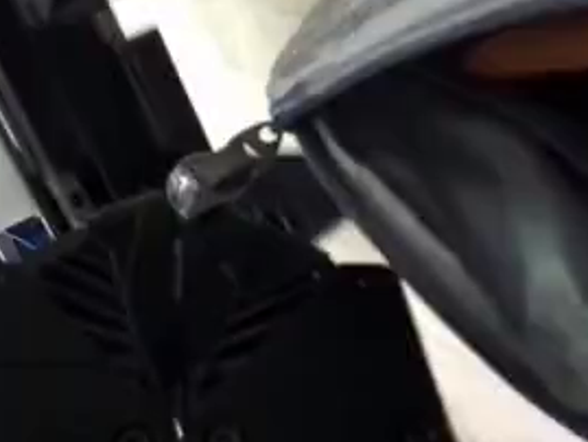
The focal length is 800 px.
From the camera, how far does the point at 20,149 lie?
27.0cm

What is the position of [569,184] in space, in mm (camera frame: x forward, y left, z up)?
(185, -59, 8)

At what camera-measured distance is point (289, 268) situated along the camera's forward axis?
0.497 ft

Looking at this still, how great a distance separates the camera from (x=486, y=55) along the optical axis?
189 millimetres

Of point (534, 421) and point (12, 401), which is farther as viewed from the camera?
point (534, 421)

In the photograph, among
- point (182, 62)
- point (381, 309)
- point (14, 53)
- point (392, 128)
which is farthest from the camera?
point (182, 62)

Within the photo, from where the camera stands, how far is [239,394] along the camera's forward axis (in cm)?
12.1

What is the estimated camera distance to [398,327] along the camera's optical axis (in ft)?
0.456

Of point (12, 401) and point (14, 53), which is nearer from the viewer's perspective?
point (12, 401)

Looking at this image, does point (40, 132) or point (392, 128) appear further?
point (40, 132)

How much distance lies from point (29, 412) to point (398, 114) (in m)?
0.120

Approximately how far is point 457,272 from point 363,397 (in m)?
0.060

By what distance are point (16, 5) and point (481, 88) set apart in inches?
5.62

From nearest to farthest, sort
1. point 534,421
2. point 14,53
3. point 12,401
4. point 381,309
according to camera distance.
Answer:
point 12,401
point 381,309
point 14,53
point 534,421

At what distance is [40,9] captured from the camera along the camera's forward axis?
23.3cm

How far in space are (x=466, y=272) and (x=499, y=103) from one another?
49mm

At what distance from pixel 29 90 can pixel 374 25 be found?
0.133m

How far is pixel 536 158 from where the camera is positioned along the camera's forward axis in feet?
0.617

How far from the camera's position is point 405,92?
20.3 centimetres

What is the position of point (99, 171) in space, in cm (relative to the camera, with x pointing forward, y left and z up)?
(26.6, 6.6, 1.7)

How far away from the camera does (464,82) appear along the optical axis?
7.97 inches

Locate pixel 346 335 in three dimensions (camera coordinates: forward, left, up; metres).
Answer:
(0.135, -0.008, -0.018)

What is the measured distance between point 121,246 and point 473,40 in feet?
0.316
